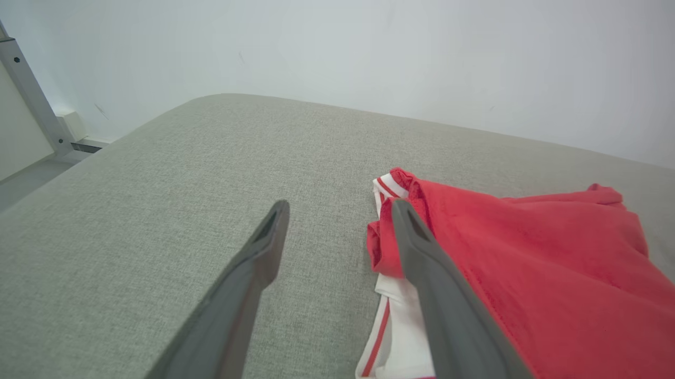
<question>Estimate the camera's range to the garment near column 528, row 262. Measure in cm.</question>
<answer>Close to 15.6 cm.</answer>
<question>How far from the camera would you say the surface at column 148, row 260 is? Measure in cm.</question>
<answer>18.1 cm or so.</answer>
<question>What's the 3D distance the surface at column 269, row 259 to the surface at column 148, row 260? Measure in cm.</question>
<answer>roughly 15.5 cm</answer>
